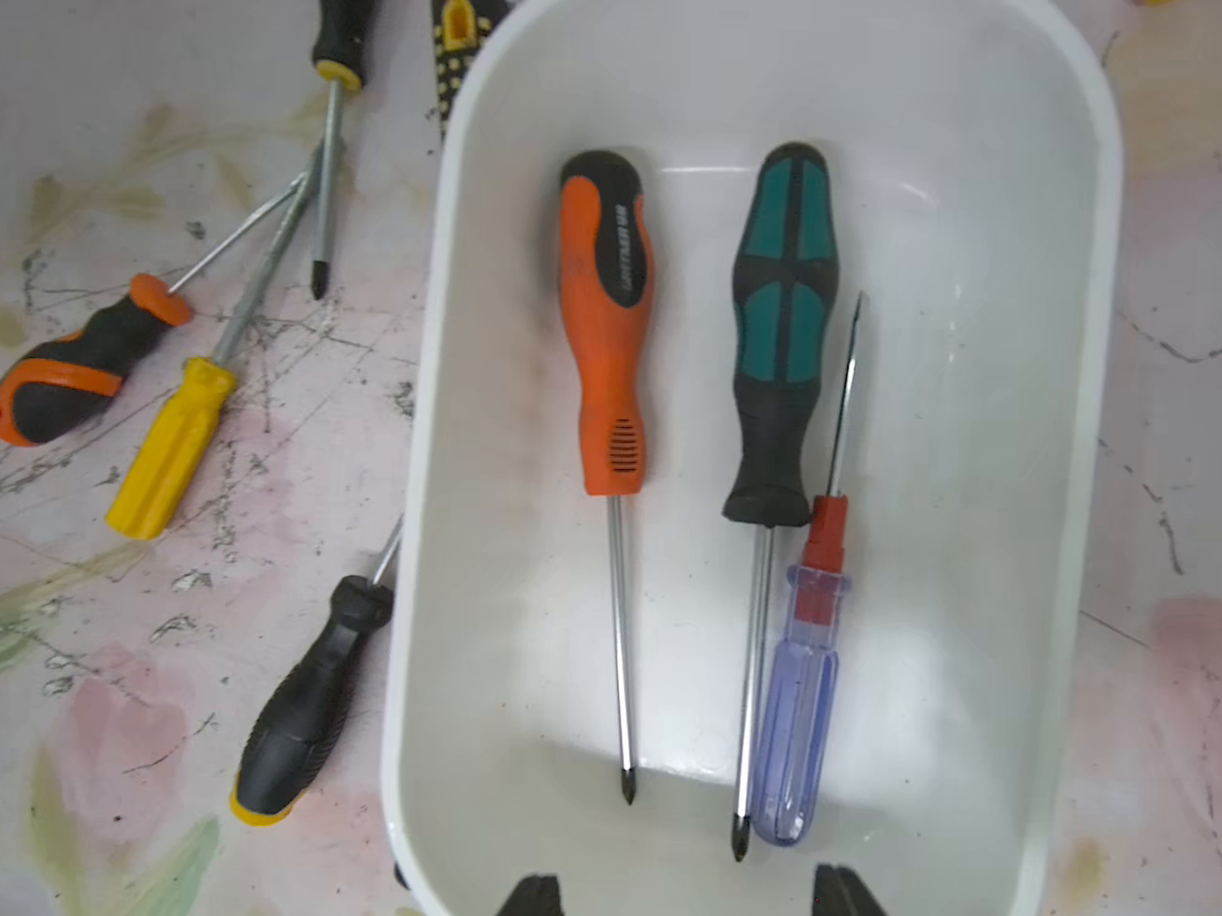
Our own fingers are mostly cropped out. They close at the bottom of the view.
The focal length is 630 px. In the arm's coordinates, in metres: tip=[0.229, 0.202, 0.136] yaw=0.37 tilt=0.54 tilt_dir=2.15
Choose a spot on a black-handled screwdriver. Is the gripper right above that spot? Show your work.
Black-handled screwdriver: at (299, 722)
Spot straight below the gripper: (725, 729)
Gap right in the image ≈ -0.145 m
Gap up in the image ≈ 0.000 m
Image right, in the arm's axes = (cos(yaw), sin(yaw)) = (cos(0.37), sin(0.37)) = (0.932, 0.362)
Image up, in the arm's axes = (-sin(yaw), cos(yaw)) = (-0.362, 0.932)
Move = gap right × image right + gap up × image up = -0.145 × (0.932, 0.362) + 0.000 × (-0.362, 0.932) = (-0.135, -0.052) m
New position = tip + move = (0.229, 0.202) + (-0.135, -0.052) = (0.094, 0.150) m
Length of the move = √((-0.135)² + (-0.052)²) = 0.145 m
Lined up (within 0.02 m)? 0.145 ≥ 0.02, so no
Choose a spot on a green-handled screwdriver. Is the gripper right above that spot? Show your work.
Green-handled screwdriver: at (785, 270)
Spot straight below the gripper: (725, 729)
Gap right in the image ≈ 0.018 m
Gap up in the image ≈ 0.130 m
Image right, in the arm's axes = (cos(yaw), sin(yaw)) = (cos(0.37), sin(0.37)) = (0.932, 0.362)
Image up, in the arm's axes = (-sin(yaw), cos(yaw)) = (-0.362, 0.932)
Move = gap right × image right + gap up × image up = 0.018 × (0.932, 0.362) + 0.130 × (-0.362, 0.932) = (-0.030, 0.128) m
New position = tip + move = (0.229, 0.202) + (-0.030, 0.128) = (0.199, 0.330) m
Length of the move = √((-0.030)² + 0.128²) = 0.131 m
Lined up (within 0.02 m)? 0.131 ≥ 0.02, so no
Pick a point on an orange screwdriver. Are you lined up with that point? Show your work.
Orange screwdriver: at (605, 243)
Spot straight below the gripper: (725, 729)
Gap right in the image ≈ -0.036 m
Gap up in the image ≈ 0.143 m
Image right, in the arm's axes = (cos(yaw), sin(yaw)) = (cos(0.37), sin(0.37)) = (0.932, 0.362)
Image up, in the arm's axes = (-sin(yaw), cos(yaw)) = (-0.362, 0.932)
Move = gap right × image right + gap up × image up = -0.036 × (0.932, 0.362) + 0.143 × (-0.362, 0.932) = (-0.085, 0.120) m
New position = tip + move = (0.229, 0.202) + (-0.085, 0.120) = (0.144, 0.322) m
Length of the move = √((-0.085)² + 0.120²) = 0.147 m
Lined up (within 0.02 m)? 0.147 ≥ 0.02, so no
